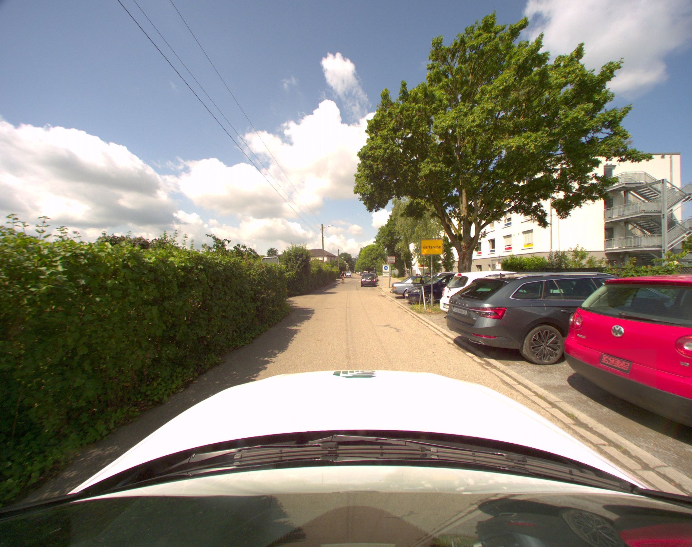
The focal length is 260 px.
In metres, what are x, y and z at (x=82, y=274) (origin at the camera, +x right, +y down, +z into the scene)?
(-2.60, 0.03, 2.50)

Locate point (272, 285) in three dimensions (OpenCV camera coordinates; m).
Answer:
(-2.40, 0.40, 7.94)

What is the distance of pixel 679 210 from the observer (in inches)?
956

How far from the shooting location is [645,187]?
22818 mm

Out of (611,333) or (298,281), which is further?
(298,281)

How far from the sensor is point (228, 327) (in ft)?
16.9

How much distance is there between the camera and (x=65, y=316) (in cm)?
231

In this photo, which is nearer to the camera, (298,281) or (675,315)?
(675,315)

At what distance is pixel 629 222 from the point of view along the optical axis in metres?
23.6

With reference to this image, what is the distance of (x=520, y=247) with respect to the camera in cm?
2768

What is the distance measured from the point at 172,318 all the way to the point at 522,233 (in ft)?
104

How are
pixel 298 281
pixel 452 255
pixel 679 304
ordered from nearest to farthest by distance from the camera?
pixel 679 304 < pixel 298 281 < pixel 452 255

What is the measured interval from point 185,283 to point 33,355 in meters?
2.02

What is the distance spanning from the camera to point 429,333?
6.51m

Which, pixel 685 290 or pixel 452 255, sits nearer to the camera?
pixel 685 290

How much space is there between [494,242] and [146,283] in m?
36.7

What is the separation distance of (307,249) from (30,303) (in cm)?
1636

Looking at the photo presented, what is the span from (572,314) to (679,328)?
3.32 feet

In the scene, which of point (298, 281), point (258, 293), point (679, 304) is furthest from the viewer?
point (298, 281)

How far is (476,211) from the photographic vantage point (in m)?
8.83

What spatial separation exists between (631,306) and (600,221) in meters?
29.7

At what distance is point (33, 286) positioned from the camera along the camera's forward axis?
6.88ft

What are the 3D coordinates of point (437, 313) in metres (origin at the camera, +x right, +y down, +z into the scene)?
(3.23, 1.52, 9.67)
